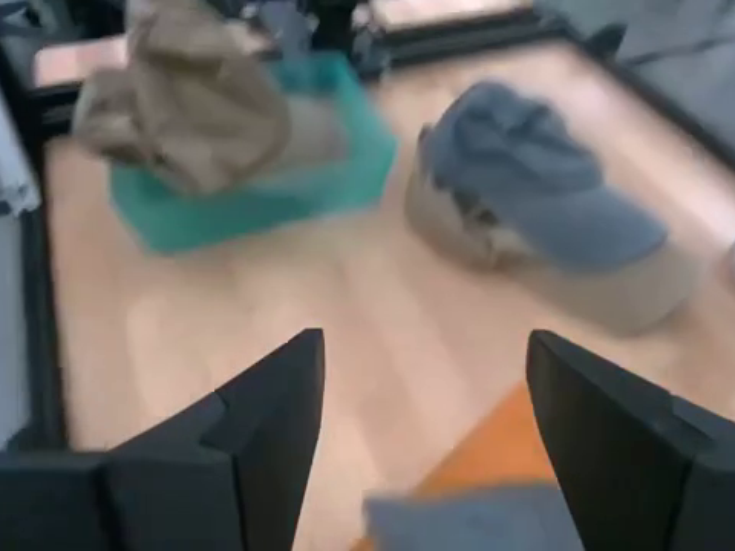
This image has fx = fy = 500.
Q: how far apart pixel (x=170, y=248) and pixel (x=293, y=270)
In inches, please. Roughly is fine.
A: Estimated: 4 in.
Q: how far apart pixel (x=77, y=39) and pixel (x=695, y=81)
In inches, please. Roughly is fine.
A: Estimated: 106 in.
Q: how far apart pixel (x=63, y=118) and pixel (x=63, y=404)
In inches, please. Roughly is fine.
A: Estimated: 13 in.
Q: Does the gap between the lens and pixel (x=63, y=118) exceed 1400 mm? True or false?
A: False.
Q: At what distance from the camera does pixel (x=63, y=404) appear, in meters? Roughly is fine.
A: I'd estimate 0.38 m.
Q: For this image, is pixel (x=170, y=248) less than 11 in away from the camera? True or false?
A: False.
